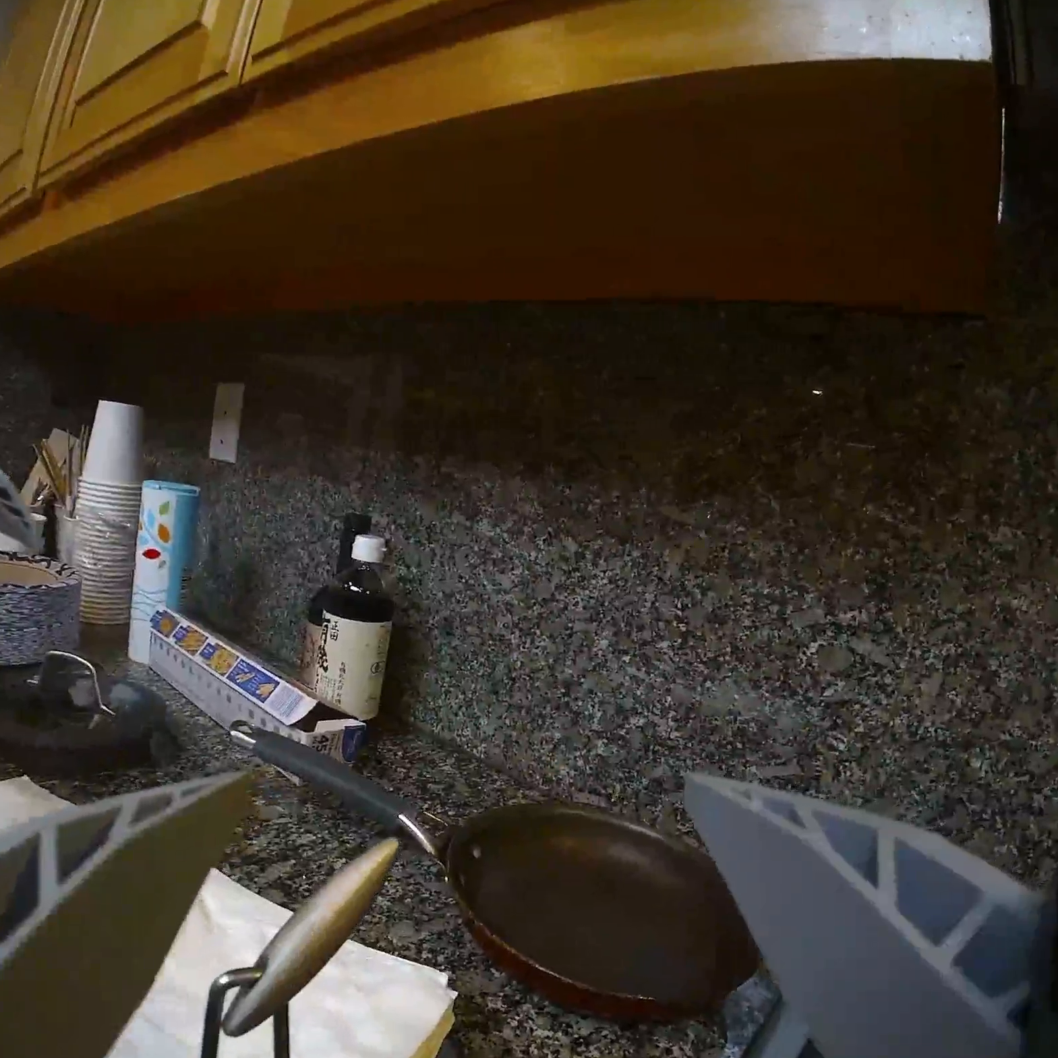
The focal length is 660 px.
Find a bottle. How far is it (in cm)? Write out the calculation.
Pixel: (355, 601)
Edge pixels: (323, 623), (391, 629)
Span in pixels = √((391 - 323)² + (629 - 623)²) = 68 px
Real span ≈ 6.5 cm
Distance from the camera = focal length × real span / span in pixels = 660 × 6.5 / 68 = 63.1 cm
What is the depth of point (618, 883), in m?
0.467
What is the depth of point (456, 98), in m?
0.308
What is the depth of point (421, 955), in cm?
38.0
